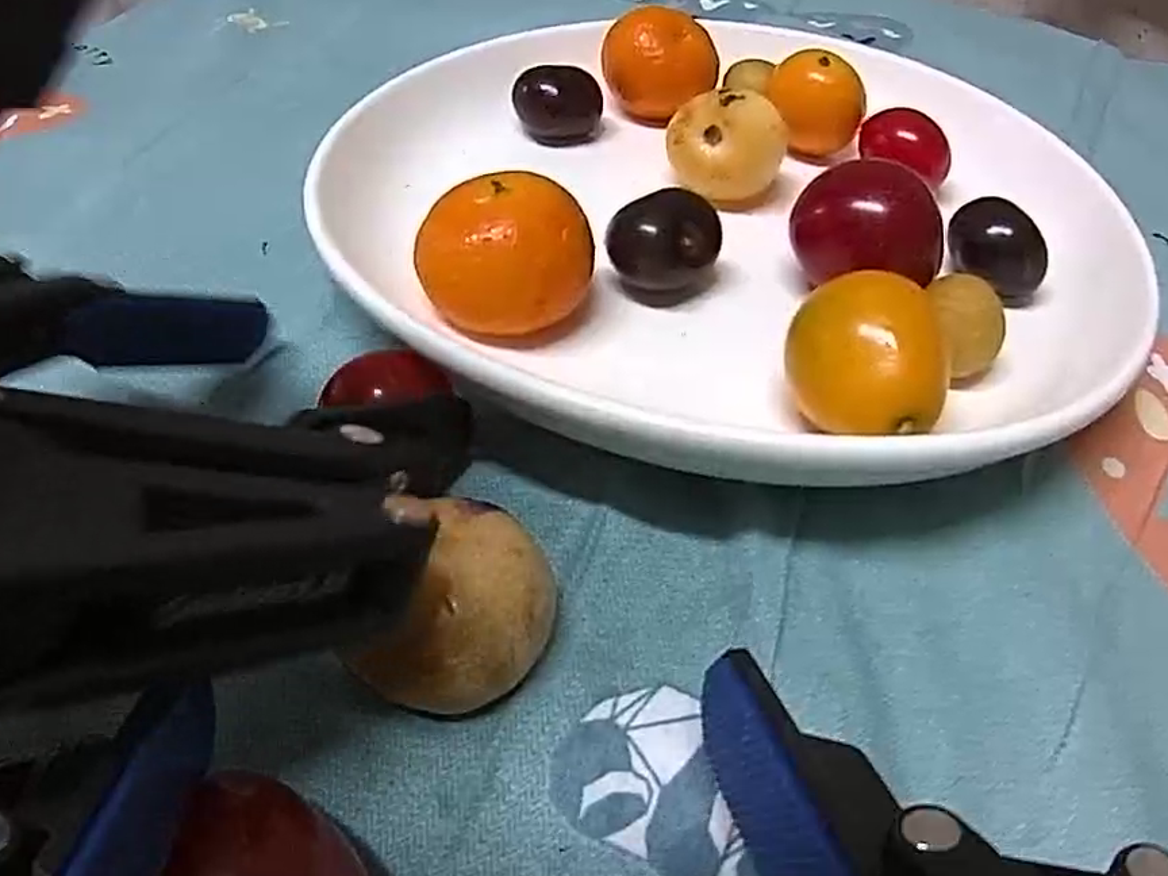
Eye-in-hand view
Pushing the smooth orange fruit at pixel (506, 241) away from the red apple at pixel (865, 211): right or left, camera view?
left
A horizontal scan of the image sees the red apple before the smooth orange fruit at pixel (506, 241). At which edge, right or left, does the scan finish?
left
Suppose the image is a map with north at the top. Is the smooth orange fruit at pixel (506, 241) north of the tan round fruit at pixel (475, 631)?
yes
